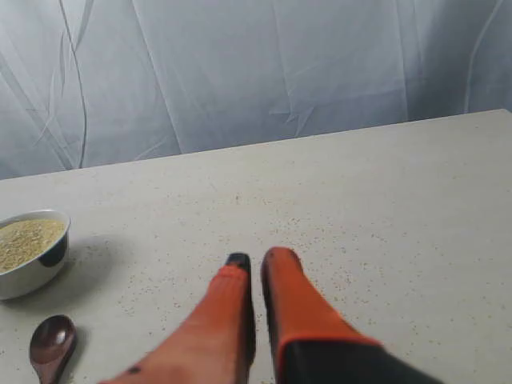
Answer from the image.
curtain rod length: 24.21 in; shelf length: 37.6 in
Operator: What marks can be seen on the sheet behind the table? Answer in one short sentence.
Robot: The sheet has creases and wrinkles running across it.
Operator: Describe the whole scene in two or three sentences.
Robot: A pale tabletop stands in front of a hanging light grey sheet. Some items sit near the left edge of the table, including a dark brown spoon, and most of the surface is empty. The orange-red fingers of a gripper reach in from the bottom of the view.
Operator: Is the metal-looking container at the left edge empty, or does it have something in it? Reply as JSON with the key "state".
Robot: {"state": "has something in it"}
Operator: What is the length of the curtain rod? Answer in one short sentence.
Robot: The curtain rod is 24.21 in long.
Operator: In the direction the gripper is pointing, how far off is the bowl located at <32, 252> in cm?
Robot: around 30.2 centimetres
